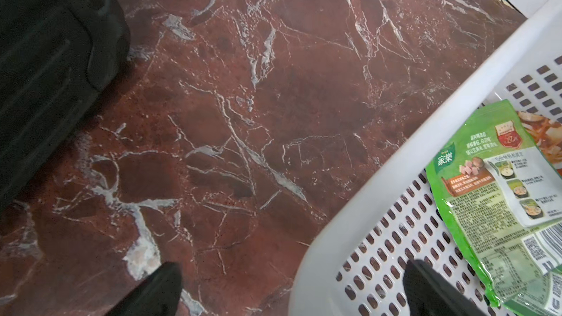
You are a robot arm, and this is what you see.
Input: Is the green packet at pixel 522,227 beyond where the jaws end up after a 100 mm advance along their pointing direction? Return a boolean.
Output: False
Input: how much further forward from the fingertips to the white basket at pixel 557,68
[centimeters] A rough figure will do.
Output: 17 cm
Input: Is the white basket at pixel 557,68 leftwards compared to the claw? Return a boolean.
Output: False
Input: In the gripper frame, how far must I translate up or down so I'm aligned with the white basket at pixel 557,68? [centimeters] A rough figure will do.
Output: Up: 4 cm
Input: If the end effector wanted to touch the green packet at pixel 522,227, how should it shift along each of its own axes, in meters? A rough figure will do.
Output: Right: 0.19 m, down: 0.06 m, forward: 0.08 m
